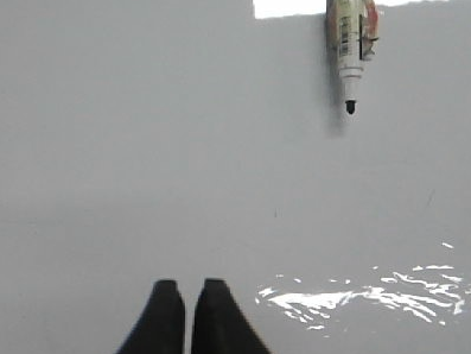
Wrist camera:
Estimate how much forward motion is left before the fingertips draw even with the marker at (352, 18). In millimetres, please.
250
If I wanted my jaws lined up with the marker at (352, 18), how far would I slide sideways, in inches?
right by 4
